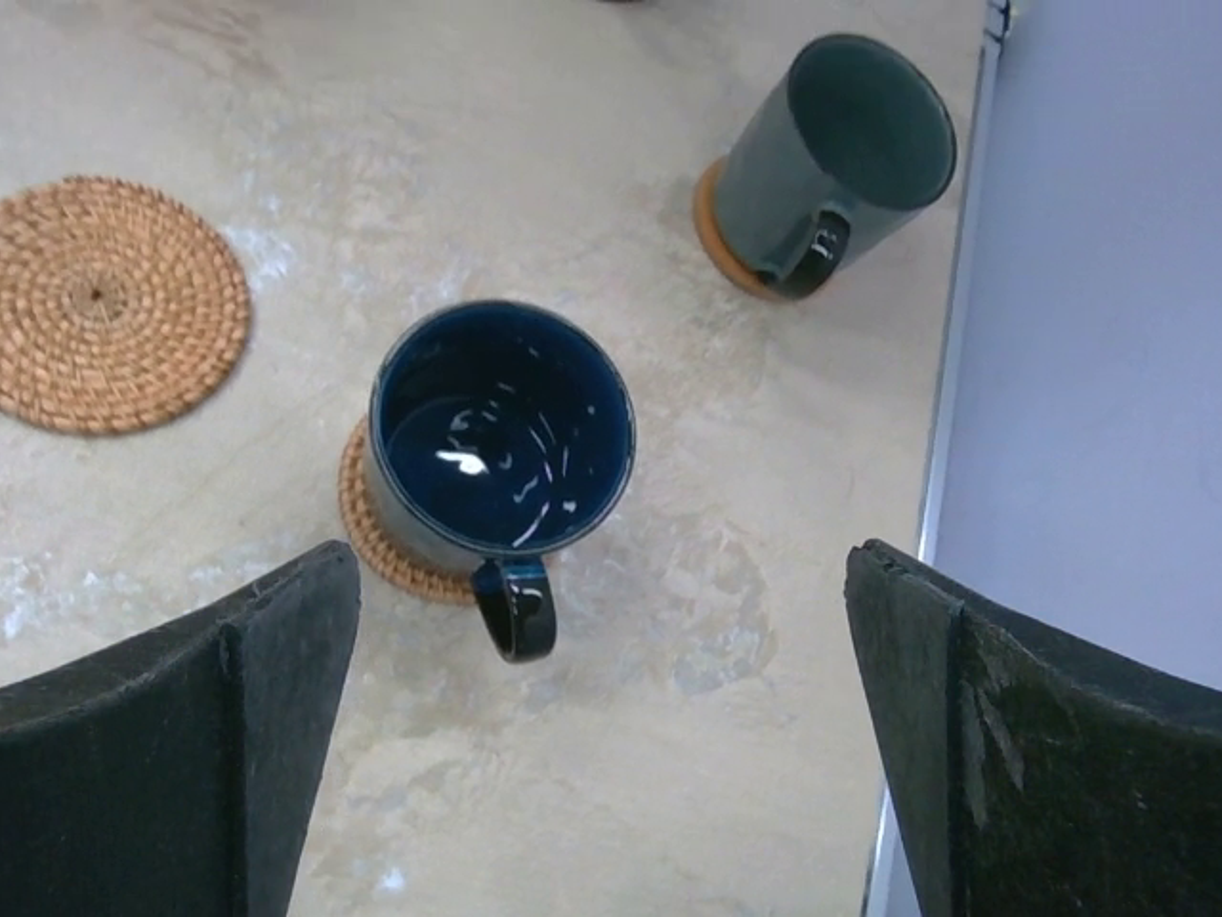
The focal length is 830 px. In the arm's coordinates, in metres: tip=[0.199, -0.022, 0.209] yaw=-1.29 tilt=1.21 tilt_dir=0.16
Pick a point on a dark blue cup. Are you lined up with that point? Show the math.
Dark blue cup: pixel (503, 415)
Spot straight below the gripper: (451, 652)
Gap right in the picture ≈ 0.013 m
Gap up in the picture ≈ 0.095 m
Picture right, in the arm's axes = (cos(yaw), sin(yaw)) = (cos(-1.29), sin(-1.29)) = (0.277, -0.961)
Picture up, in the arm's axes = (-sin(yaw), cos(yaw)) = (0.961, 0.277)
Move = gap right * picture right + gap up * picture up = 0.013 * (0.277, -0.961) + 0.095 * (0.961, 0.277) = (0.095, 0.014) m
Goal = tip + move = (0.199, -0.022) + (0.095, 0.014) = (0.294, -0.008) m
Distance to move = sqrt(0.095^2 + 0.014^2) = 0.096 m
Lined up (within 0.02 m)? 0.096 >= 0.02, so no
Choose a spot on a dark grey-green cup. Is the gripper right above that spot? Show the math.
Dark grey-green cup: pixel (867, 96)
Spot straight below the gripper: (451, 652)
Gap right in the picture ≈ 0.168 m
Gap up in the picture ≈ 0.254 m
Picture right, in the arm's axes = (cos(yaw), sin(yaw)) = (cos(-1.29), sin(-1.29)) = (0.277, -0.961)
Picture up, in the arm's axes = (-sin(yaw), cos(yaw)) = (0.961, 0.277)
Move = gap right * picture right + gap up * picture up = 0.168 * (0.277, -0.961) + 0.254 * (0.961, 0.277) = (0.291, -0.091) m
Goal = tip + move = (0.199, -0.022) + (0.291, -0.091) = (0.490, -0.113) m
Distance to move = sqrt(0.291^2 + (-0.091)^2) = 0.305 m
Lined up (within 0.02 m)? 0.305 >= 0.02, so no
